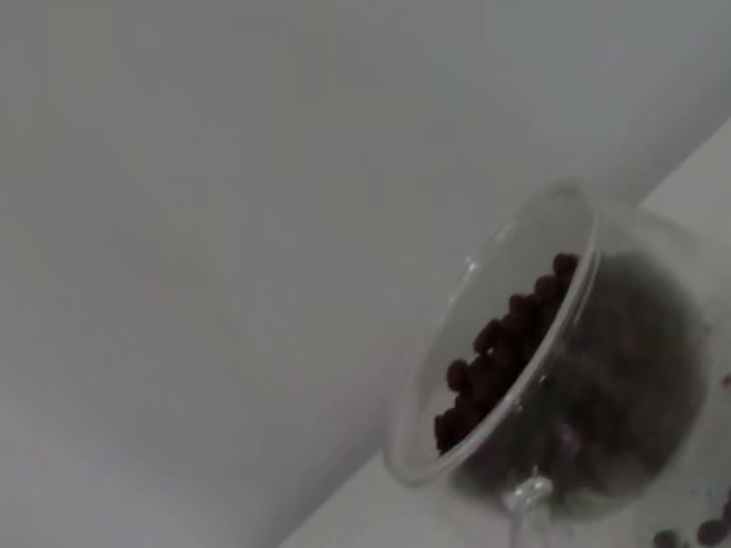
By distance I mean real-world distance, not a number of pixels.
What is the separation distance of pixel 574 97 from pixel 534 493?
23.1 cm

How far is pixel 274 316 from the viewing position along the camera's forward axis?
52.6 cm

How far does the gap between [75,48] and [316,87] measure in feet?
0.30

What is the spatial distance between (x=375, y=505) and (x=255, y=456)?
8.2cm

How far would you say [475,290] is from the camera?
0.33 metres

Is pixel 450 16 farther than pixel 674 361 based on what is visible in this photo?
Yes

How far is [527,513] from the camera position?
0.25m

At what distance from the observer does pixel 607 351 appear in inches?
10.32

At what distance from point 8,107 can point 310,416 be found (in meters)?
0.19

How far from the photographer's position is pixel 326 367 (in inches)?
21.31

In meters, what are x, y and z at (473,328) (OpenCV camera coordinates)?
(0.030, 0.015, 0.325)

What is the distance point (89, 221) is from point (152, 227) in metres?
0.03

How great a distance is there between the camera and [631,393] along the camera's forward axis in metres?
0.27

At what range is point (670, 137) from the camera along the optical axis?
0.46 metres

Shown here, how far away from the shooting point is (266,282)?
516 mm

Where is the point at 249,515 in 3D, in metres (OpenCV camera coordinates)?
(-0.058, 0.121, 0.602)

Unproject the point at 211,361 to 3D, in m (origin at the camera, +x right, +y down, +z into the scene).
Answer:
(-0.069, 0.040, 0.544)

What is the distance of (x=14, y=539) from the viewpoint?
0.62 metres

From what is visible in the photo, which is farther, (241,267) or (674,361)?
(241,267)

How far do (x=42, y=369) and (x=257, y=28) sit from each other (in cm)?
20.2
